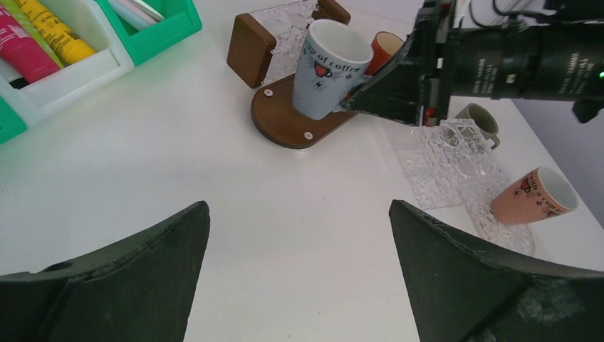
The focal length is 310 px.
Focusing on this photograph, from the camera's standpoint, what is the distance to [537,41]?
22.7cm

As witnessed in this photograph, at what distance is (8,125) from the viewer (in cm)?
25.5

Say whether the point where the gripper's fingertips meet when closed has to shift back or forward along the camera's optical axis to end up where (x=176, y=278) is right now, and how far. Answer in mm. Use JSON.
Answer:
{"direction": "back", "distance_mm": 39}

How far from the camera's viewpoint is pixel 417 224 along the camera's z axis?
0.380ft

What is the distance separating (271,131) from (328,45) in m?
0.115

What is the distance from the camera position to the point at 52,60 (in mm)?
278

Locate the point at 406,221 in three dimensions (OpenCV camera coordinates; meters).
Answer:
(0.043, 0.021, 0.128)

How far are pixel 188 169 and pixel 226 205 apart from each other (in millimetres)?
57

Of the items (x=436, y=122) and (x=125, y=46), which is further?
(x=125, y=46)

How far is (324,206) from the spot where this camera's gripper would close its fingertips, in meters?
0.222

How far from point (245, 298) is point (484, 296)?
0.248 m

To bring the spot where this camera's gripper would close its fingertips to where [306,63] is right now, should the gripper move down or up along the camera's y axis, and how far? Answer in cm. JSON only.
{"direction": "up", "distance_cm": 12.7}

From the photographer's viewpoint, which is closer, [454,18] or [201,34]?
[454,18]

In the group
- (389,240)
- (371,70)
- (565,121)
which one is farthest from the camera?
(565,121)

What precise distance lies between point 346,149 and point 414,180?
11.3 centimetres

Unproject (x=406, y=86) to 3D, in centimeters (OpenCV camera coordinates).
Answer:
(9.6, -8.0, 28.5)

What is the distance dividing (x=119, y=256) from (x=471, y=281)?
9.4 centimetres

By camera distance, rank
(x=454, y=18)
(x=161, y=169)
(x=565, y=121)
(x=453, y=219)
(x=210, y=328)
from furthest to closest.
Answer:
(x=565, y=121) > (x=453, y=219) > (x=161, y=169) > (x=210, y=328) > (x=454, y=18)

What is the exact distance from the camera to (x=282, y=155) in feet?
1.262

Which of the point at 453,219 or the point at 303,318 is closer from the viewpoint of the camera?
the point at 303,318

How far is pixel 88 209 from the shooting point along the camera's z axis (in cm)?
27.4

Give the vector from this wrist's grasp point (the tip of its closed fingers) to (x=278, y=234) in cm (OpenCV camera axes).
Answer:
(-2.6, 4.9, 17.9)

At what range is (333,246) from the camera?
346 mm

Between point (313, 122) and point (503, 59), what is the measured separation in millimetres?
217

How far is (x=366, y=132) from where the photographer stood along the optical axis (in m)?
0.467

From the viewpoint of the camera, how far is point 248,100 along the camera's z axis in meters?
0.412

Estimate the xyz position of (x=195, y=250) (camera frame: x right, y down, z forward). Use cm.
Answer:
(-4.5, 3.3, 12.8)
